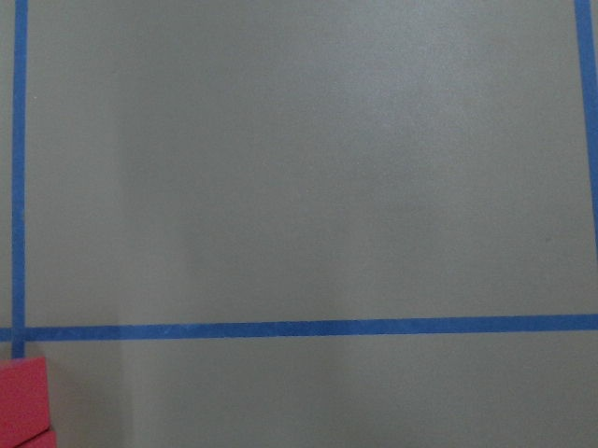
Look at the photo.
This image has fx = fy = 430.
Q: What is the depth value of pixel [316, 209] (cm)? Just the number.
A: 29.2
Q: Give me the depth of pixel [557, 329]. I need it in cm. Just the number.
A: 27.2
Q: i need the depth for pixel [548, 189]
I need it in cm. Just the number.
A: 27.9
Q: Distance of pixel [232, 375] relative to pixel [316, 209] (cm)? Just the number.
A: 12.5
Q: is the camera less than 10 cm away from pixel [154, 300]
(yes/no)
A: no
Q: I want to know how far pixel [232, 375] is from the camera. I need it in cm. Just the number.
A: 28.9
